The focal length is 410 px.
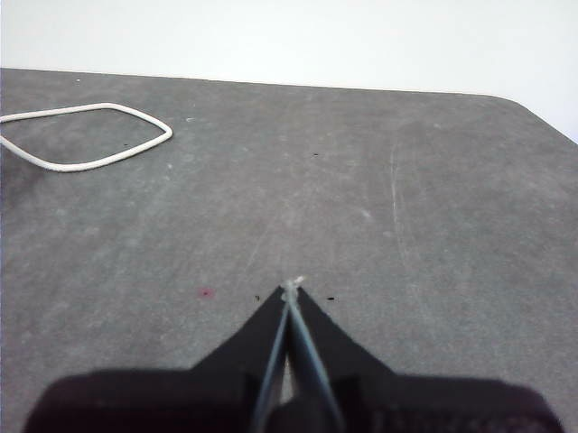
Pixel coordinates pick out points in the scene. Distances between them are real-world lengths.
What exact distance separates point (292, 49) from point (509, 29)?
368 mm

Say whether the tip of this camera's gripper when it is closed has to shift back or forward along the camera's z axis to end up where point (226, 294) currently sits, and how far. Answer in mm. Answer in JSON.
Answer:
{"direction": "forward", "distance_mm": 156}

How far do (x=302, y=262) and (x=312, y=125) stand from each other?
299mm

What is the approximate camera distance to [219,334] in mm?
260

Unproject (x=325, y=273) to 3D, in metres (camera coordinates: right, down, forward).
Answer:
(0.023, 0.046, 0.316)

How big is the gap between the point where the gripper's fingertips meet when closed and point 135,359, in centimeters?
15.5

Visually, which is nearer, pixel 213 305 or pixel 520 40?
pixel 213 305

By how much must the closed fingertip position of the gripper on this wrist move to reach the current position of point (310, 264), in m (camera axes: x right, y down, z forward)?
(0.011, 0.014, 0.189)

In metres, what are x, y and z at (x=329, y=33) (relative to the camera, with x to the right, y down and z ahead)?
(0.056, -0.307, 0.690)

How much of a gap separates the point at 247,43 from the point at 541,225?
1.747 feet

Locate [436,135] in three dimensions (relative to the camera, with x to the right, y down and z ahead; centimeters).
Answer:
(19.7, -11.1, 57.2)

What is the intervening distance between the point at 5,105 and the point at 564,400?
683mm

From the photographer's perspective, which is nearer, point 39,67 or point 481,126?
point 481,126

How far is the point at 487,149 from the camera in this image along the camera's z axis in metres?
0.543

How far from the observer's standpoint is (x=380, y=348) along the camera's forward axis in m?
0.260

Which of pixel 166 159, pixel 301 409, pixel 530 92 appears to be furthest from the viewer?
pixel 530 92

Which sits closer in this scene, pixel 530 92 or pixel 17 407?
pixel 17 407

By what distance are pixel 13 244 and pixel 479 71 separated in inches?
29.03

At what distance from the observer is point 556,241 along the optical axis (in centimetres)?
37.5

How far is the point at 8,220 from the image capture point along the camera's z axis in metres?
0.342

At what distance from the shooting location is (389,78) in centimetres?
73.3

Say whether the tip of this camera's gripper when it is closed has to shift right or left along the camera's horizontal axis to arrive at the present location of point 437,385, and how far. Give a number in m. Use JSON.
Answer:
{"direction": "right", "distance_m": 0.020}

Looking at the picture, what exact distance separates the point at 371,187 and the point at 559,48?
1.741ft

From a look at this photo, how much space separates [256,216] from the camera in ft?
1.231

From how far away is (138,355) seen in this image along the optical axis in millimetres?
243

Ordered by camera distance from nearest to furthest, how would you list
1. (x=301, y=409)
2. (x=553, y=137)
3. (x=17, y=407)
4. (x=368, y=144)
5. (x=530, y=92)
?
(x=301, y=409), (x=17, y=407), (x=368, y=144), (x=553, y=137), (x=530, y=92)

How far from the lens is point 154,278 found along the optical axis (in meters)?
0.299
